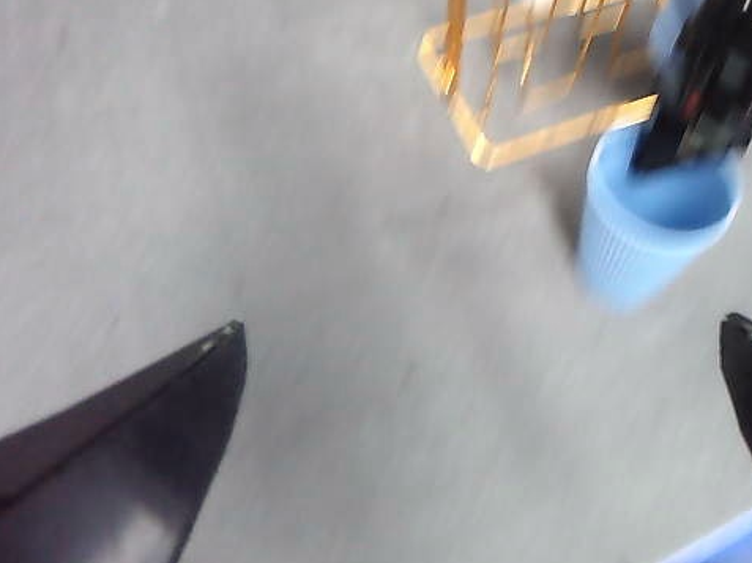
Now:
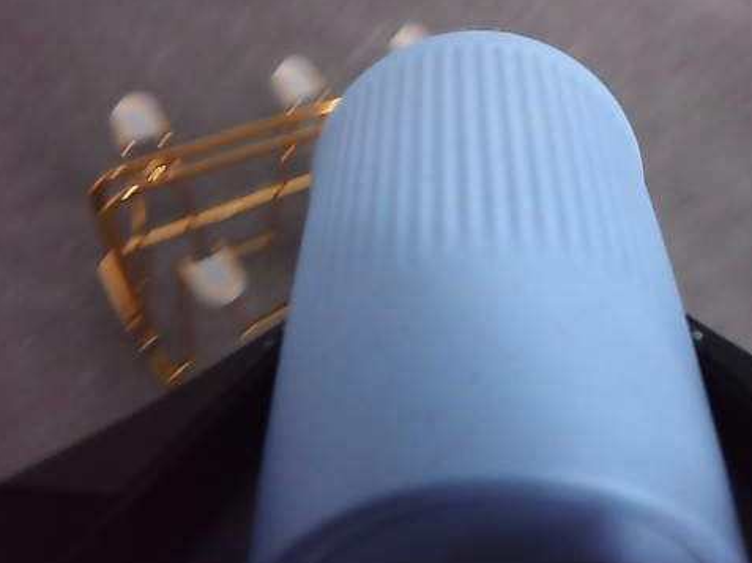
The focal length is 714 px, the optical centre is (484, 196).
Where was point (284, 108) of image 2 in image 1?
out of view
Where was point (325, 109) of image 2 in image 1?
out of view
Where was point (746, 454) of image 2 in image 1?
on the gripper
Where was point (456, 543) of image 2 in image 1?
out of view
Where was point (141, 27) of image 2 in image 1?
out of view
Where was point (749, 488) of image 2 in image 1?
on the gripper
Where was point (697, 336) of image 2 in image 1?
on the gripper
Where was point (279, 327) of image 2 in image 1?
on the gripper
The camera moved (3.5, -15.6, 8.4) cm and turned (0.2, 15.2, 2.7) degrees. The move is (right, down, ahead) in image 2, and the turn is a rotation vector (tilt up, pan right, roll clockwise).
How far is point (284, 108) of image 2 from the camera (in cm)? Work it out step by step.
Same point in image 1: out of view, so can't triangulate
Estimated depth ≈ 56.8 cm
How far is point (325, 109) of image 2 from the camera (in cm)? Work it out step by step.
Same point in image 1: out of view, so can't triangulate
Estimated depth ≈ 37.7 cm
